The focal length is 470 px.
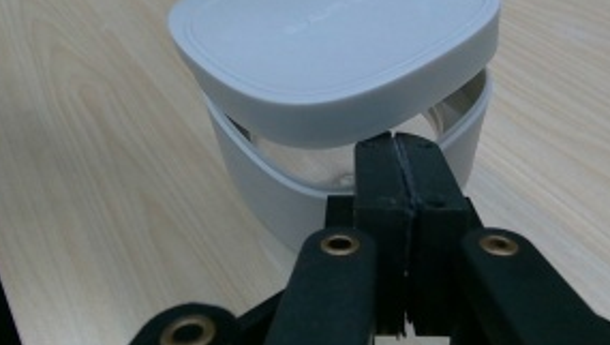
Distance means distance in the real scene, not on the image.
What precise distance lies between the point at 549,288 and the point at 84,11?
370 mm

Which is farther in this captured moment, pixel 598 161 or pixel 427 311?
pixel 598 161

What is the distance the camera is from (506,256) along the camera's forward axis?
0.218 ft

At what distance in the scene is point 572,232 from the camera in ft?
0.670

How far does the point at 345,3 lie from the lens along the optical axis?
11.4 cm

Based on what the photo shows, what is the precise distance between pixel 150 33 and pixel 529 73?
0.251m

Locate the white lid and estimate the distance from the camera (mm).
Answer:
(334,18), 108 mm

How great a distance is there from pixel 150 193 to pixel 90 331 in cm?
6.7

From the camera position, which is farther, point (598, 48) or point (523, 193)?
point (598, 48)

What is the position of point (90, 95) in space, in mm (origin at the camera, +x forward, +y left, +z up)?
(292, 128, 47)

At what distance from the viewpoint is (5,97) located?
298 millimetres

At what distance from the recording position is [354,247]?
0.071m

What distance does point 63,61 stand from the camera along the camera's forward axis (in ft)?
1.033

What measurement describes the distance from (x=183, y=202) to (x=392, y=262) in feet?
0.579

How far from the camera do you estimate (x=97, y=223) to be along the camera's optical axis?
0.236 m

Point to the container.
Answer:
(349, 151)

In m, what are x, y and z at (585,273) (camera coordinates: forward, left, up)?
(0.193, -0.122, -0.044)

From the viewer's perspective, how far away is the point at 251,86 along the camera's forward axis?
0.090m

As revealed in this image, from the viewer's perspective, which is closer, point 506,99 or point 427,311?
point 427,311
